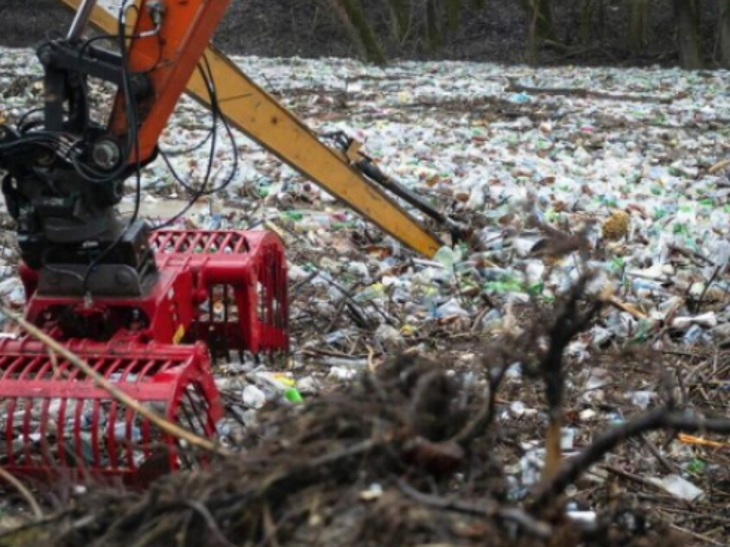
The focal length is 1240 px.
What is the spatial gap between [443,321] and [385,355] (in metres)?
0.61

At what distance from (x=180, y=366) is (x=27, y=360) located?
0.49m

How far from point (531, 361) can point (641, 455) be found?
5.86ft

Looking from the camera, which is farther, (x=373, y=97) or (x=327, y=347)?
(x=373, y=97)

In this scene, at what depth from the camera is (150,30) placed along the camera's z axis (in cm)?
411

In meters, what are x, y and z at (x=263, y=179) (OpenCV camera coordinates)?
(-0.70, -0.66, 8.66)

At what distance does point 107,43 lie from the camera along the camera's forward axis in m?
4.27

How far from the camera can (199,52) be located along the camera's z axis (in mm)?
4106

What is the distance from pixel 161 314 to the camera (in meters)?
4.02

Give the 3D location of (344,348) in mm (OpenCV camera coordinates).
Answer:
(-88, 319, 5272)

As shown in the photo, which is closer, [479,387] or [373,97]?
[479,387]

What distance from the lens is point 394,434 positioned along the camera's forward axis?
1.99 metres

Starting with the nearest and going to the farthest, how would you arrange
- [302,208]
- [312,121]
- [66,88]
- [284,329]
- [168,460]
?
1. [168,460]
2. [66,88]
3. [284,329]
4. [302,208]
5. [312,121]

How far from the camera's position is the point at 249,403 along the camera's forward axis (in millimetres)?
4434

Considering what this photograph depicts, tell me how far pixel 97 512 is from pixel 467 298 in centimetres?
396

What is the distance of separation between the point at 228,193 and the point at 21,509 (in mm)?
5311

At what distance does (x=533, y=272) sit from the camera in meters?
6.26

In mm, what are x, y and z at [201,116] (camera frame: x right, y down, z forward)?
(-1577, -1514, 12001)

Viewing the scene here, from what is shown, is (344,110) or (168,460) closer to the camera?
(168,460)

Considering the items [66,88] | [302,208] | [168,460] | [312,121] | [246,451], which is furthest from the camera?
[312,121]

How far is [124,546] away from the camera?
6.49 feet

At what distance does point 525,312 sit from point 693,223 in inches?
84.8

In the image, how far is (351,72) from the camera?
17917 mm
